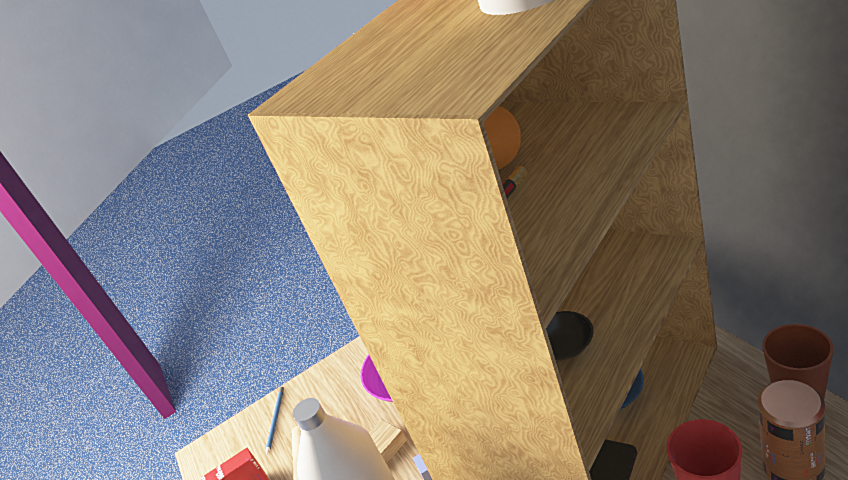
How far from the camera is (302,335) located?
9.406 feet

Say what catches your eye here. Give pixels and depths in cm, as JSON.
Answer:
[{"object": "bowl", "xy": [569, 334], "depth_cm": 84.6}, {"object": "cup", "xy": [798, 354], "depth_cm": 89.9}]

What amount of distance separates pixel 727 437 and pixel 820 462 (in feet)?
0.364

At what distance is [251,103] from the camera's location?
5279mm

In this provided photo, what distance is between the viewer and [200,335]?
309.3cm

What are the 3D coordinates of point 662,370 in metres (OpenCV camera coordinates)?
(0.339, 0.185, 1.017)

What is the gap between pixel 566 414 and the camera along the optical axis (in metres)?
0.650

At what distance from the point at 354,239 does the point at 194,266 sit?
123.38 inches

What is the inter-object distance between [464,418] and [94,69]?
4740mm

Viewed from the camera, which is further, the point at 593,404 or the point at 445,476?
the point at 445,476

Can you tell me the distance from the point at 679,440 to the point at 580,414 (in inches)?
5.77

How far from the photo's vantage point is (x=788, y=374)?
2.756 ft

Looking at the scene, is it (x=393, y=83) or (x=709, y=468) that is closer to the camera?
(x=393, y=83)

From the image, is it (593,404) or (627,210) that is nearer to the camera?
(593,404)

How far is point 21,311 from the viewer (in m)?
3.796

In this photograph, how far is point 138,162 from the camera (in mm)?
5015

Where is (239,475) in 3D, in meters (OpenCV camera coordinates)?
(-0.270, 0.345, 1.048)

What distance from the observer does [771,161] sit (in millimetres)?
1120
